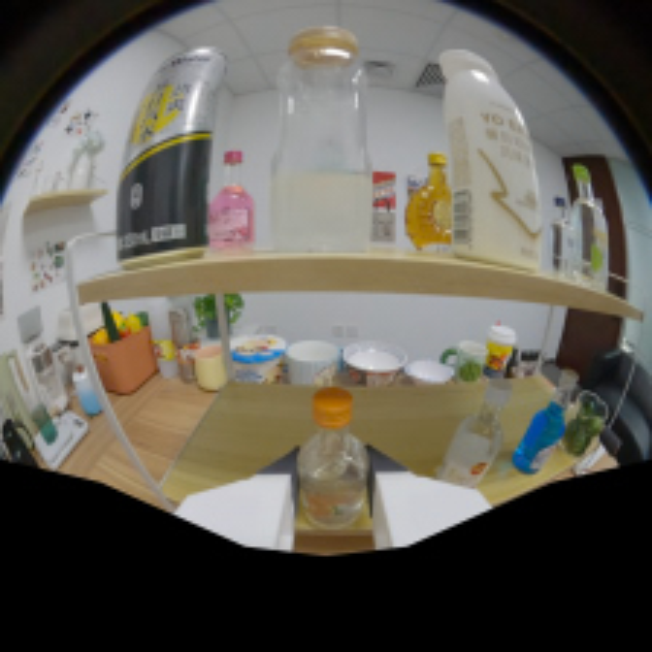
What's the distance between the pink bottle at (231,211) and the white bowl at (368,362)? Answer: 461 mm.
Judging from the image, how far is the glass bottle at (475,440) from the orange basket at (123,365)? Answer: 680 mm.
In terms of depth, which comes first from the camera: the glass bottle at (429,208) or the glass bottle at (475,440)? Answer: The glass bottle at (475,440).
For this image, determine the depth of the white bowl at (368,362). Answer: 575 mm.
